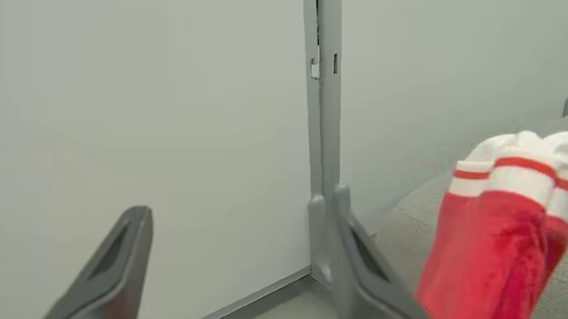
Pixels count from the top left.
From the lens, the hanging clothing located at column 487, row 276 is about 15 centimeters away.
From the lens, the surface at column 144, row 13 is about 59 centimeters away.
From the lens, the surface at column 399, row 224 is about 63 centimeters away.
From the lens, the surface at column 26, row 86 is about 51 centimeters away.
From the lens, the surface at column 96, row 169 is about 59 centimeters away.
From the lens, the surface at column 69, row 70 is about 54 centimeters away.
